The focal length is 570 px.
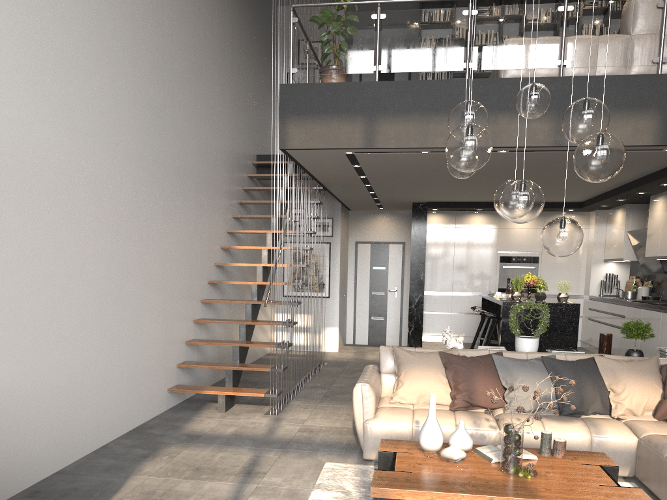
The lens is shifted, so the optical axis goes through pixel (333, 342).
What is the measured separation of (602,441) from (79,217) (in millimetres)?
4232

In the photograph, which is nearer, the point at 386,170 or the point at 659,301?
the point at 386,170

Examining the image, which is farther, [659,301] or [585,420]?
[659,301]

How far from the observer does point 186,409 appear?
602 centimetres

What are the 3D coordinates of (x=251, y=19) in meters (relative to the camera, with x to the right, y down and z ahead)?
(-1.20, -4.76, 8.39)

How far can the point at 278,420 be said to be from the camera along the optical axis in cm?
565

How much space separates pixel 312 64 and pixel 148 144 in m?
1.73

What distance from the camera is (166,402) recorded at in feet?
19.6

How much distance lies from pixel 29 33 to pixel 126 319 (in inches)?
89.4

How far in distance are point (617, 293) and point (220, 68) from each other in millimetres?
6970

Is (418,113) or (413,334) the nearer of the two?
(418,113)

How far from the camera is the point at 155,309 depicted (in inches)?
222

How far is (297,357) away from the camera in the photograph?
9.65m

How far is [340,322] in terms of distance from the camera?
1063 cm

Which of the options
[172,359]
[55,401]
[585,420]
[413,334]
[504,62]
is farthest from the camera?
[413,334]

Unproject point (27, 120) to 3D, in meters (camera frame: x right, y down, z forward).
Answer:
(-1.99, -1.45, 3.71)

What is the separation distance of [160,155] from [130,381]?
7.36ft

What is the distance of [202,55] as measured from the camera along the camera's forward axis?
6575 millimetres

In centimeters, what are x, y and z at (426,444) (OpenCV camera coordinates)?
(57, 62, 351)

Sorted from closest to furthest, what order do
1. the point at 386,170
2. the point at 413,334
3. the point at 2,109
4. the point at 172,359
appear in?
the point at 2,109
the point at 172,359
the point at 386,170
the point at 413,334

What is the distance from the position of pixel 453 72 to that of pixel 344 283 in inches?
160

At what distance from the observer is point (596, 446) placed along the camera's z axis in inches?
164

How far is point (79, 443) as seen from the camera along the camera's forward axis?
4.44 metres
